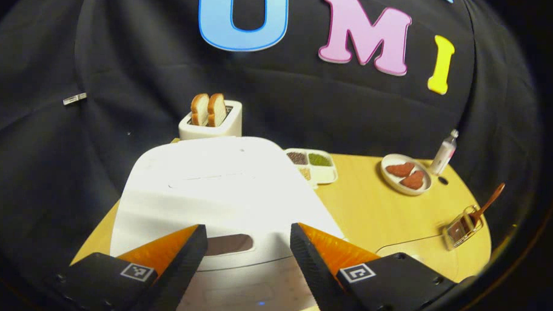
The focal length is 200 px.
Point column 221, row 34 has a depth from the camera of 48.1 centimetres.
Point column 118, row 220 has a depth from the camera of 16.7 centimetres.
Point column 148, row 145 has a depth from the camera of 68.3 centimetres.
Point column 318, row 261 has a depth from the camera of 9.8 centimetres.
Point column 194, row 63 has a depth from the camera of 53.3 centimetres.
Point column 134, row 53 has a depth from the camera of 45.4 centimetres.
